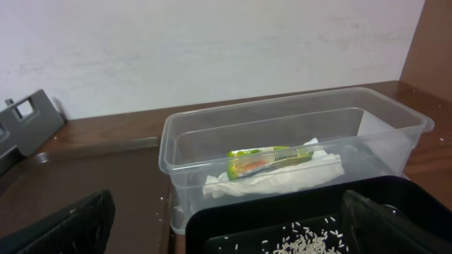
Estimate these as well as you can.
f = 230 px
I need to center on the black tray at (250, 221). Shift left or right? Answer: right
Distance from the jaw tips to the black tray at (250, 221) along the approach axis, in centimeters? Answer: 12.7
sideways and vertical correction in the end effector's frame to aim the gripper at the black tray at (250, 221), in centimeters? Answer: right by 3.0, then down by 14.4
